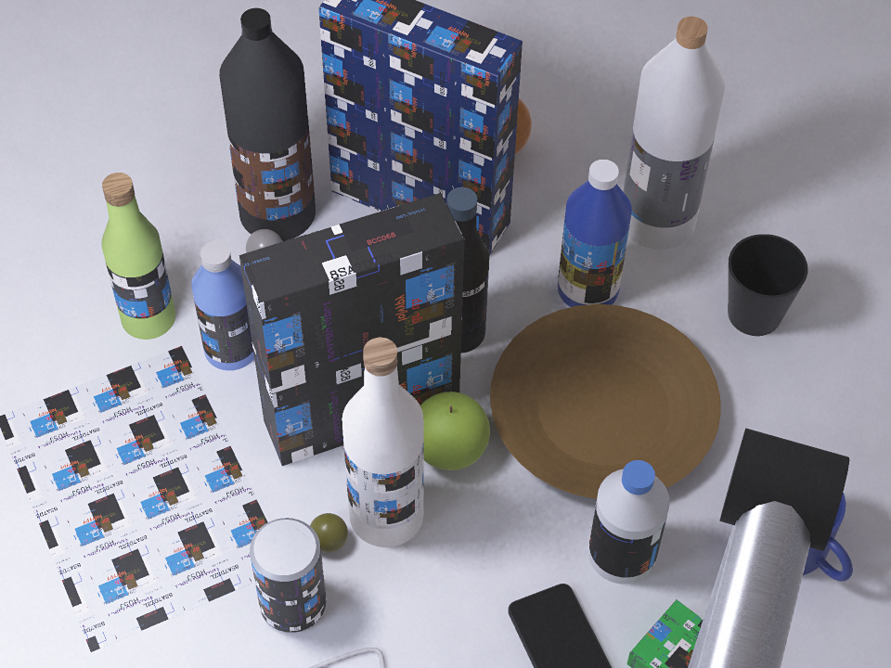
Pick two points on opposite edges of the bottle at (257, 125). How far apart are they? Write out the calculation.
True span ~ 8.5 cm
Edges: (228, 130), (308, 119)
Apparent span = sqrt((308 - 228)**2 + (130 - 119)**2) = 81 px
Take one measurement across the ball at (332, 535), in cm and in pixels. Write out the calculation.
True span ~ 3.8 cm
Edges: (323, 514), (338, 549)
Apparent span = sqrt((338 - 323)**2 + (549 - 514)**2) = 38 px
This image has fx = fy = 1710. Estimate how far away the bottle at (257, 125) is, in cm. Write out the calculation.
Distance from the camera = focal length * true span / apparent span = 1710 * 8.5 / 81 = 179.4 cm
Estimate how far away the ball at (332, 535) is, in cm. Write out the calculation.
Distance from the camera = focal length * true span / apparent span = 1710 * 3.8 / 38 = 171.0 cm
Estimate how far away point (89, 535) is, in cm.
173.5
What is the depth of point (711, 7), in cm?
216.2
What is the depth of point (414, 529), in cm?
172.7
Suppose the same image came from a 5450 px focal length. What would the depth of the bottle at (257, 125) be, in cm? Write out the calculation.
Distance from the camera = focal length * true span / apparent span = 5450 * 8.5 / 81 = 571.9 cm
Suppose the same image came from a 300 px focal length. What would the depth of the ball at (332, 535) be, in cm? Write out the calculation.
Distance from the camera = focal length * true span / apparent span = 300 * 3.8 / 38 = 30.0 cm
